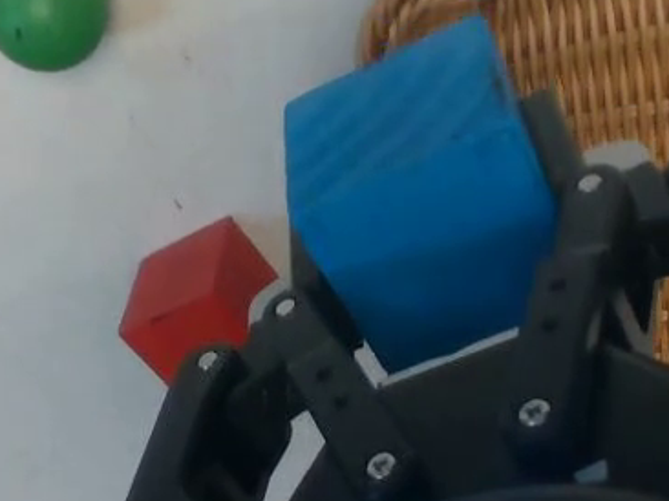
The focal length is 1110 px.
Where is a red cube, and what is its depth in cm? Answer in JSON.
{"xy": [194, 297], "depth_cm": 43.6}
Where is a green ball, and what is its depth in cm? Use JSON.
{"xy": [42, 4], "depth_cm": 36.9}
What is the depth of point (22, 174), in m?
0.46
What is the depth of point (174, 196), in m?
0.46
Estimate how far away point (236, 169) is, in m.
0.45
